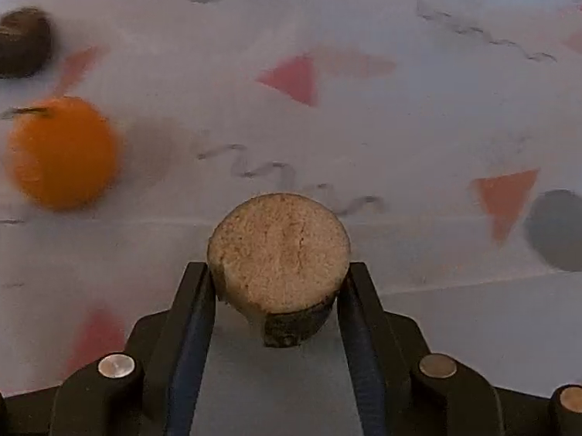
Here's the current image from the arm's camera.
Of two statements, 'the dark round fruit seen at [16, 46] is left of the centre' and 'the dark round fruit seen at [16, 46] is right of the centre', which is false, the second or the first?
the second
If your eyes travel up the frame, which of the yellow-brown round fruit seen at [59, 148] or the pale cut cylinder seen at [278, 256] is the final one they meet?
the yellow-brown round fruit
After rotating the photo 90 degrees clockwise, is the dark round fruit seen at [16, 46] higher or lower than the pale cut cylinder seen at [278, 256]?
higher
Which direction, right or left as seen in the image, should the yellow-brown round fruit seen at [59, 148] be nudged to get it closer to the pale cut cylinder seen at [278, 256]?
right
